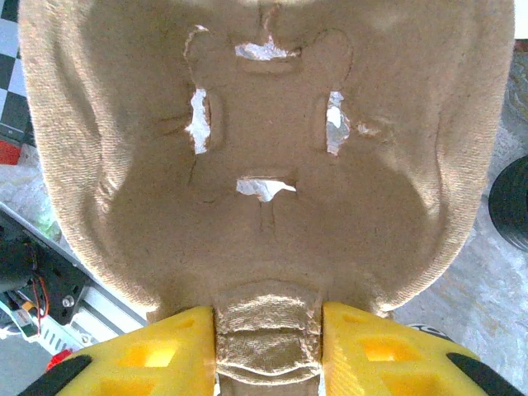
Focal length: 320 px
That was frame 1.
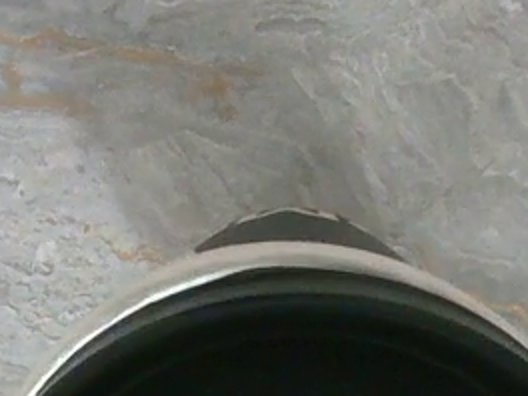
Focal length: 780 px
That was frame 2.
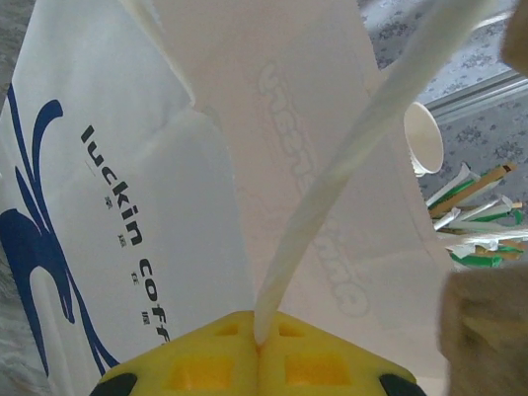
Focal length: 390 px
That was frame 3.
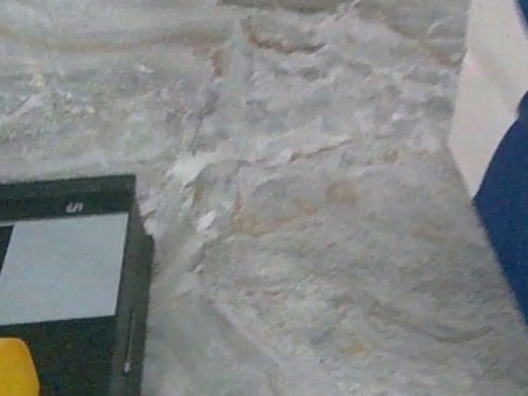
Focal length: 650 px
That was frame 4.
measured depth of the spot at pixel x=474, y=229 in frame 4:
10.9 inches
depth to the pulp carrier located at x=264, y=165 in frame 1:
4.2 inches
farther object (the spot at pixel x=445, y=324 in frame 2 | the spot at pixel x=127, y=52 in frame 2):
The spot at pixel x=127, y=52 in frame 2
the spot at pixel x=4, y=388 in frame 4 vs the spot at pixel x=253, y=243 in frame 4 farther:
The spot at pixel x=253, y=243 in frame 4
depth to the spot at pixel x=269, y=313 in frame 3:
3.3 inches
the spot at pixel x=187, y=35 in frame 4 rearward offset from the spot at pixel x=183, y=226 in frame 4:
3.5 inches
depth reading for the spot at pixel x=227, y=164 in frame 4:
12.3 inches
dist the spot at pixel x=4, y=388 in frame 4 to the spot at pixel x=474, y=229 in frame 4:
8.7 inches
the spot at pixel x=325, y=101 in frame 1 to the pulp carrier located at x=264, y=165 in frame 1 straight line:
1.1 inches
